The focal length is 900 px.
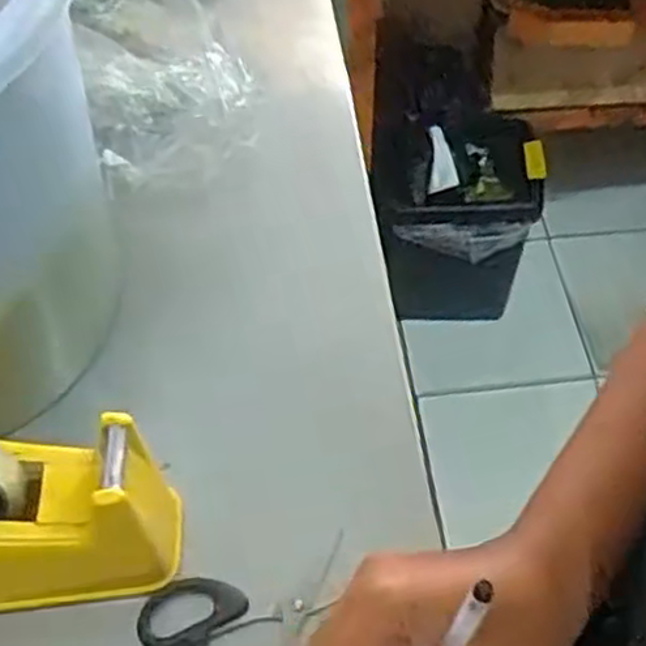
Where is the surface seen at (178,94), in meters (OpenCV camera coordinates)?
(-0.091, -0.144, 0.558)

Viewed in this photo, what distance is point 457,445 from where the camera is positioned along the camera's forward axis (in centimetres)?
151.8

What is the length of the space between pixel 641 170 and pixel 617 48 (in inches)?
11.44

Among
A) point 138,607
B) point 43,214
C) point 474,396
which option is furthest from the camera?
point 474,396

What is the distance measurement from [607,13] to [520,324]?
1.741ft

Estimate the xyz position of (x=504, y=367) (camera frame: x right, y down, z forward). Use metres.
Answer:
(0.306, 0.074, 1.527)

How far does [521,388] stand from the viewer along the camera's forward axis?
152.4cm

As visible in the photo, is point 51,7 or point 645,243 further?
point 645,243

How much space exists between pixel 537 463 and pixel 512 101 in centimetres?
60.6

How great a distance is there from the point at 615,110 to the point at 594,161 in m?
0.104

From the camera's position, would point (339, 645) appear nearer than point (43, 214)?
Yes

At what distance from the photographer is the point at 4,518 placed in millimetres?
416

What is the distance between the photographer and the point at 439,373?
1520 mm

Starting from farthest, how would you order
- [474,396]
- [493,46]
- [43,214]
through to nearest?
[474,396] → [493,46] → [43,214]

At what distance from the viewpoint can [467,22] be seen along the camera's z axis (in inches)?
51.98

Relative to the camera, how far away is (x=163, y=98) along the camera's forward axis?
559 mm

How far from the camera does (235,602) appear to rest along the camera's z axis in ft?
1.479

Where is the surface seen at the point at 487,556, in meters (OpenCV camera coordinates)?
(0.069, 0.097, 0.381)

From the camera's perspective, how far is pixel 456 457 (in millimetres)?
1518

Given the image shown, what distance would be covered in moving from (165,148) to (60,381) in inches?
6.50

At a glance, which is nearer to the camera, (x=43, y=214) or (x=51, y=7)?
(x=51, y=7)

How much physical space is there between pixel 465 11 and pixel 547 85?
188 millimetres

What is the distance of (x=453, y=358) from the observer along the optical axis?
1.529 m
